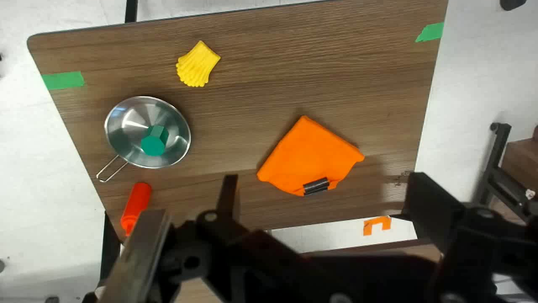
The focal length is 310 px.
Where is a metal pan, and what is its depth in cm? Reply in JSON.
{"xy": [126, 120], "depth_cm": 51.9}
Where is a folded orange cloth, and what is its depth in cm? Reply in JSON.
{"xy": [309, 153], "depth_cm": 58.1}
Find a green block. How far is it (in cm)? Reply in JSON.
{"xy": [154, 142], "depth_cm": 50.5}
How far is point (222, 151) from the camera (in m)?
0.574
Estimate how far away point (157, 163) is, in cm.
56.0
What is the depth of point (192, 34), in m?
0.466
